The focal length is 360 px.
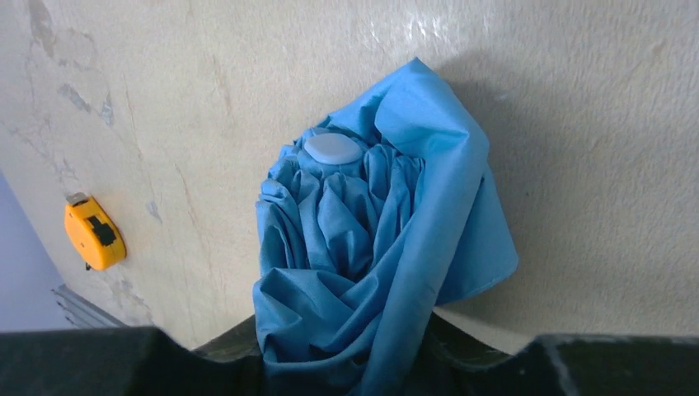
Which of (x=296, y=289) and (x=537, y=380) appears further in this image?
(x=296, y=289)

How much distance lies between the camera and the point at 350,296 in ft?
0.276

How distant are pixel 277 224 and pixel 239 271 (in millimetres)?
147

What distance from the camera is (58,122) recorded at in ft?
0.915

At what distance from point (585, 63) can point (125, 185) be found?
0.286 meters

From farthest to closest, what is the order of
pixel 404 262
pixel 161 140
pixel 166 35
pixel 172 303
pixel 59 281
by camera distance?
pixel 59 281, pixel 172 303, pixel 161 140, pixel 166 35, pixel 404 262

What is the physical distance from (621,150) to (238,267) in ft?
0.659

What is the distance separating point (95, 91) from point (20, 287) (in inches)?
16.88

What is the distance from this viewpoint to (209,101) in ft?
0.566

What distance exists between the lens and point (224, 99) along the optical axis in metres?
0.166

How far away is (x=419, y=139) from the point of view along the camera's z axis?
9.4 cm

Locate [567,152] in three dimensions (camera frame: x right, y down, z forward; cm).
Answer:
(6.0, -1.4, 10.0)

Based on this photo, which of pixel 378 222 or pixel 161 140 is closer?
pixel 378 222

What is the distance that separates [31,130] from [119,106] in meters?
0.177

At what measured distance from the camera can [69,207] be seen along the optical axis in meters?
0.291

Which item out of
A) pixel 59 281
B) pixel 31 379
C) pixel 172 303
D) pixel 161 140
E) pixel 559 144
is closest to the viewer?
pixel 31 379

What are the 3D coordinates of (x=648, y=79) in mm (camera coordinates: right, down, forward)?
(70, -29, 85)

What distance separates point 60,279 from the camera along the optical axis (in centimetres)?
51.8

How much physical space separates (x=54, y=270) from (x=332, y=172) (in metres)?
0.600

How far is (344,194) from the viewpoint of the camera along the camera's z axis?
0.098m

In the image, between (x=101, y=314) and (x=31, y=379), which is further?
(x=101, y=314)

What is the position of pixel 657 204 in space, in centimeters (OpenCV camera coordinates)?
(8.0, 0.0, 9.4)

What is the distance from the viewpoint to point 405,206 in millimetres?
94
